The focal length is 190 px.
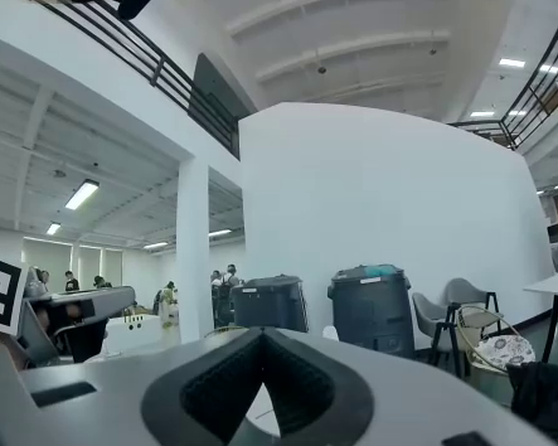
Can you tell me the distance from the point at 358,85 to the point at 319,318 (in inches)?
262.31

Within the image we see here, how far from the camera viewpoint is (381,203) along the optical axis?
6.814ft

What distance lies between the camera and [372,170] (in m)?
2.179

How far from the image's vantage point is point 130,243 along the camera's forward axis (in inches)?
205.05

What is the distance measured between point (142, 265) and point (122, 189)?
4.289m

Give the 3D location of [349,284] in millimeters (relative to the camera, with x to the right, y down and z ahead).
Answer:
(503, 426, 1277)

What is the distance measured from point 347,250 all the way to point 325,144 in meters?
1.402

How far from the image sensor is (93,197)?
246.5 cm

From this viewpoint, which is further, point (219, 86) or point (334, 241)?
point (219, 86)

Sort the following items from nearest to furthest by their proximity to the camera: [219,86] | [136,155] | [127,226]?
[136,155] < [127,226] < [219,86]

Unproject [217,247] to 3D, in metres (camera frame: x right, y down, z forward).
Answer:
(-1.936, 0.770, 5.745)

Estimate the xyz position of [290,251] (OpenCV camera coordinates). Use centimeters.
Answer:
(14.0, 34.5, 230.4)

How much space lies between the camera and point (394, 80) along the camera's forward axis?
485.1cm

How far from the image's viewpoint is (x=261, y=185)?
263.1cm

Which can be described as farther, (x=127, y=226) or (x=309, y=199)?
(x=127, y=226)

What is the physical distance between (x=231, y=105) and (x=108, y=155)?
4526mm

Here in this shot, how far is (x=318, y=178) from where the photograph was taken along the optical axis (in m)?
2.379

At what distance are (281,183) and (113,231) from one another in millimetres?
4893

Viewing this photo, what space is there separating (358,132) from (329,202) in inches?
40.98

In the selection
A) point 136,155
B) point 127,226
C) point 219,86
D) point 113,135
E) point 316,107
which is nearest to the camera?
point 113,135

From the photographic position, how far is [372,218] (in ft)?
6.818

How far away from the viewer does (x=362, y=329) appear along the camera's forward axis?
3.878ft

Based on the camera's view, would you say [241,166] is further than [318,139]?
Yes
